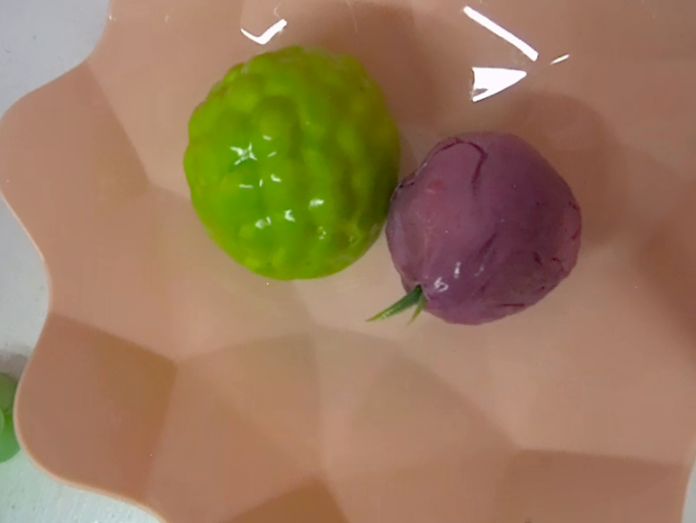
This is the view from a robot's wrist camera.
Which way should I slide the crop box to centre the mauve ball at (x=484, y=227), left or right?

right

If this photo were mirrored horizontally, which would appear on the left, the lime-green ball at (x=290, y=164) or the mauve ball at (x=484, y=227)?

the mauve ball

